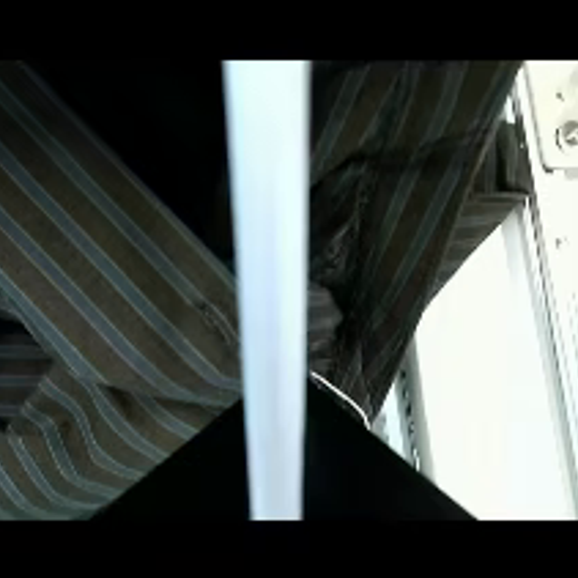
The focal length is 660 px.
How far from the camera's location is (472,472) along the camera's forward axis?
0.33 metres

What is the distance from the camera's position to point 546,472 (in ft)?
1.12

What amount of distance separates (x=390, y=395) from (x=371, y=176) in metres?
0.11

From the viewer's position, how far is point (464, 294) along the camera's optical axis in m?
0.34

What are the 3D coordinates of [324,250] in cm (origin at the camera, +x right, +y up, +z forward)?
(1.6, 1.8, 30.2)

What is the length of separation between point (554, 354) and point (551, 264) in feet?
0.16

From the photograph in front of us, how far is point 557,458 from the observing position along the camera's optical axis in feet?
1.13

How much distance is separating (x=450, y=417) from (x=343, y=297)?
0.274ft

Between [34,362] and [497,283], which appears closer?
[34,362]

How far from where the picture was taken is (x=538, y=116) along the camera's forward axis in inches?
13.59

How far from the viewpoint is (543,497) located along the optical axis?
13.42 inches

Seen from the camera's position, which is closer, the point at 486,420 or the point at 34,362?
the point at 34,362

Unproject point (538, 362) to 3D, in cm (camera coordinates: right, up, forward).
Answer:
(13.1, -3.9, 34.9)

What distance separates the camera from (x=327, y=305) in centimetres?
30.7

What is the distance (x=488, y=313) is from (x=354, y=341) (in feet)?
0.26

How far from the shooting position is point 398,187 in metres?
0.30

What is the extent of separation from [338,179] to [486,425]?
0.15 metres

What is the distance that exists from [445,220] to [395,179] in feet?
0.10

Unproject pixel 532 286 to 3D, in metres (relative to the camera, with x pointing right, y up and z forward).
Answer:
(0.129, 0.001, 0.352)

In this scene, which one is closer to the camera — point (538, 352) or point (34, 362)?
point (34, 362)

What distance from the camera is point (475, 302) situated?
34.3cm
